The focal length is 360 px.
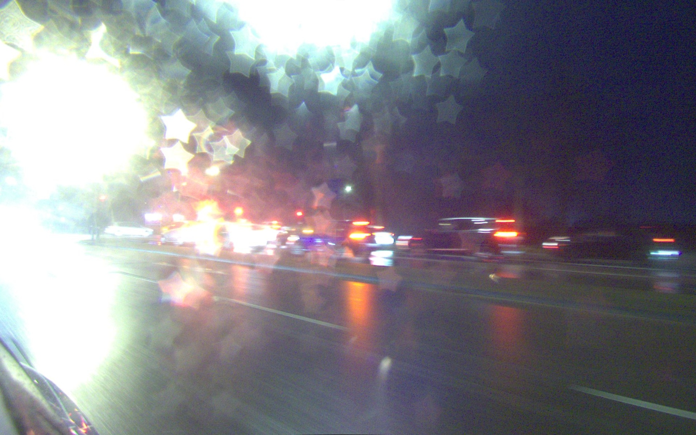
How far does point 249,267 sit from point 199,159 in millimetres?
32365

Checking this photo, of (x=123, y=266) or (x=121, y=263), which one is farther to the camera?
(x=121, y=263)

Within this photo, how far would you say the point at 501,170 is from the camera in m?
22.6

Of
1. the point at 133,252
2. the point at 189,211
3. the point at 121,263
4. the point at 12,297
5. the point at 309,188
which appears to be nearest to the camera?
the point at 12,297

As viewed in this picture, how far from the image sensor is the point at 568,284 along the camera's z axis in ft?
24.5

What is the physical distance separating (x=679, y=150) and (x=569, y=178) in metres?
6.35

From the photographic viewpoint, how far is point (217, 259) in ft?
45.6

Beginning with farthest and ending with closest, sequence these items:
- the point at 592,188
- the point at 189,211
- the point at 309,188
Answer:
the point at 309,188
the point at 189,211
the point at 592,188

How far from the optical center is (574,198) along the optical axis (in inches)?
1175

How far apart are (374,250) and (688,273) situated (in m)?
9.50

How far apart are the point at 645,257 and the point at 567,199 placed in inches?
704

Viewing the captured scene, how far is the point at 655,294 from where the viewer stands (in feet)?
21.0

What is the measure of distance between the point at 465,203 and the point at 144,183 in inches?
1129

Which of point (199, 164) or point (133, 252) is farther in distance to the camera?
point (199, 164)

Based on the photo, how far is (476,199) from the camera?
36.9 m

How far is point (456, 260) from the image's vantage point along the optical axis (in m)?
14.0

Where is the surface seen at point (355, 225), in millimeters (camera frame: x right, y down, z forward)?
(492, 352, 14024)

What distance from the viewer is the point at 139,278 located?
9.75 meters

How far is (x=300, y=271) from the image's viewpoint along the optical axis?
1077 centimetres

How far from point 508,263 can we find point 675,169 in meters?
19.4

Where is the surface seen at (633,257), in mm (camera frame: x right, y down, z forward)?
(10733, 1497, 13333)

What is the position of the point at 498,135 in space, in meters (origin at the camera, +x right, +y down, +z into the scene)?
(9.85, -4.99, 22.84)

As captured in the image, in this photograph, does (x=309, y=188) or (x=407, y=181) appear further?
(x=309, y=188)
